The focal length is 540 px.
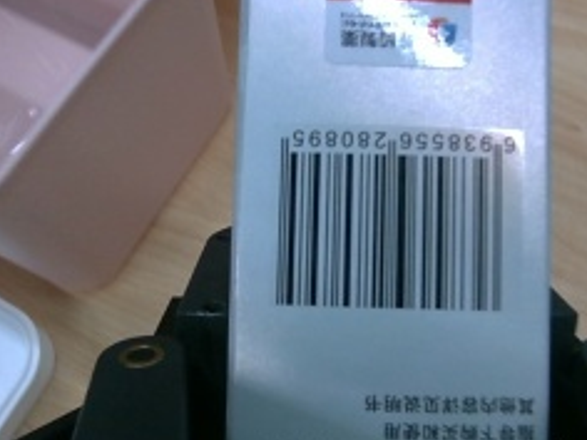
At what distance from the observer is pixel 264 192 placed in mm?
69

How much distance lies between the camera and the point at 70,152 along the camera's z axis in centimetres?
19.7

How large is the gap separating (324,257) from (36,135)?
140mm

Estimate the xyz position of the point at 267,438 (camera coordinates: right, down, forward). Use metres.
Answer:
(-0.003, 0.027, 0.067)

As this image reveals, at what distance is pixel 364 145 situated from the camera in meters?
0.07

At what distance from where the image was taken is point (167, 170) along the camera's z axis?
28.1 centimetres

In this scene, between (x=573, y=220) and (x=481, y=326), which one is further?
(x=573, y=220)

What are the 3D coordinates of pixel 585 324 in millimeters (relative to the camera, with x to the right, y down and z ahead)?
(149, 53, 270)

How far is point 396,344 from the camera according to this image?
0.07 m

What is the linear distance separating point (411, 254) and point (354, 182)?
1.2 centimetres

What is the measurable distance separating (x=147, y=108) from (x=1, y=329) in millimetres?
146

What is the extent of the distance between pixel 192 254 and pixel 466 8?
23.8cm

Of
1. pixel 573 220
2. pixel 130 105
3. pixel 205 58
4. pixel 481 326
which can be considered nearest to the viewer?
pixel 481 326

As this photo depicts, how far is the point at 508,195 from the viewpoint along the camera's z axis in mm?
68

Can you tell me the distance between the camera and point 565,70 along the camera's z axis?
323 mm

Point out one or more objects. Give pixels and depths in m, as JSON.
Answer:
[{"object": "barcode", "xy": [391, 220], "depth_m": 0.068}]

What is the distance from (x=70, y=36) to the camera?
1.122 feet

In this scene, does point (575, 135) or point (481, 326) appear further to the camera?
point (575, 135)
